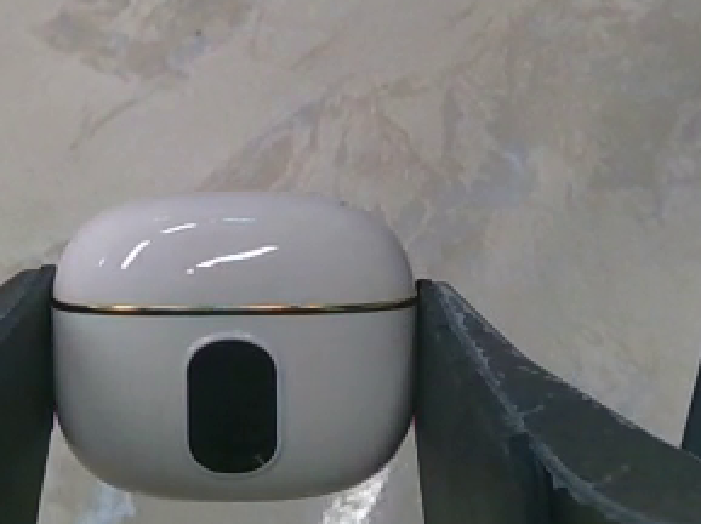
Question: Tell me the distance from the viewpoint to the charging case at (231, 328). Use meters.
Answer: Around 0.128 meters.

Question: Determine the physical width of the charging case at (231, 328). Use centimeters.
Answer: Around 5.0 centimeters.

